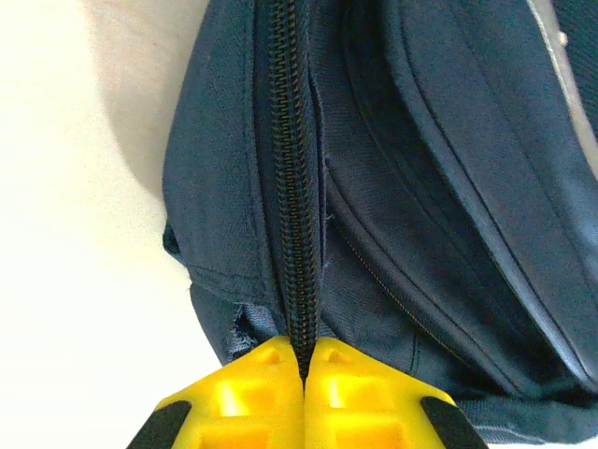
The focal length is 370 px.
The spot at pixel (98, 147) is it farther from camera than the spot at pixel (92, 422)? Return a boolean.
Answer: false
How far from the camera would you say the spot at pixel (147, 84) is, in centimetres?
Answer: 13.0 cm
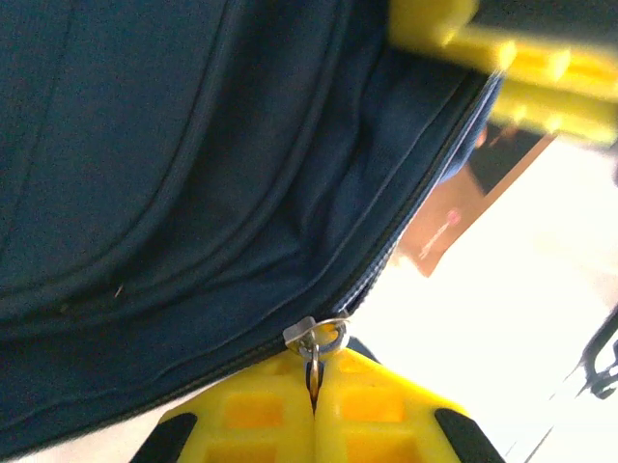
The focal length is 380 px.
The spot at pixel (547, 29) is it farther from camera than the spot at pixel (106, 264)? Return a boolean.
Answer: false
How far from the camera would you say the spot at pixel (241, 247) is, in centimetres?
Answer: 10.9 cm
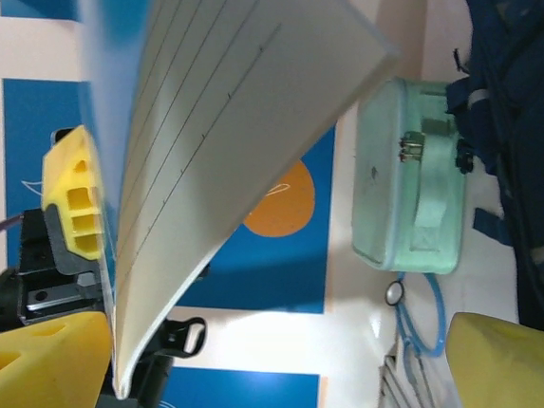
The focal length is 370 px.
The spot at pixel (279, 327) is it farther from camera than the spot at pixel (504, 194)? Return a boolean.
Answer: true
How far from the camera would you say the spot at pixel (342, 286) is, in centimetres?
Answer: 70.5 cm
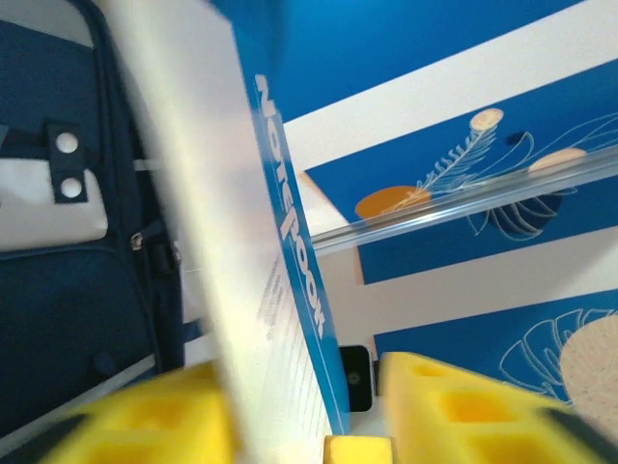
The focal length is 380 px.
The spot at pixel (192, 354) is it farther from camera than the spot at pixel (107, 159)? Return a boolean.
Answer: true
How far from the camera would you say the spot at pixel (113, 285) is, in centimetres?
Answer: 29.7 cm
